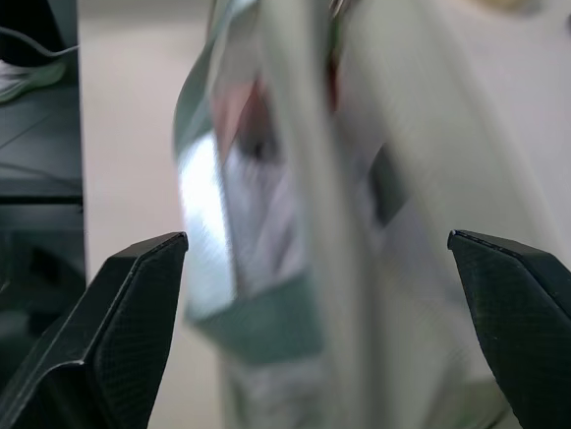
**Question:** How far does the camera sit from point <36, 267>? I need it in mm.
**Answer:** 473

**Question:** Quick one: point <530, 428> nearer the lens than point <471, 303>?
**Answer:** Yes.

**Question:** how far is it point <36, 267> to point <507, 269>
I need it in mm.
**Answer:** 530

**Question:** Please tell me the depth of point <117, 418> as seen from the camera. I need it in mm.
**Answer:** 62

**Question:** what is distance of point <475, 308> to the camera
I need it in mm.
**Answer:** 91

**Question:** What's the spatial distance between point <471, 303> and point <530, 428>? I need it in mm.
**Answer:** 30

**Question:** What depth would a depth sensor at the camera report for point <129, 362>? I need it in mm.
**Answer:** 66

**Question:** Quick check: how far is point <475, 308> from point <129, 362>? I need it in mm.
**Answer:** 76

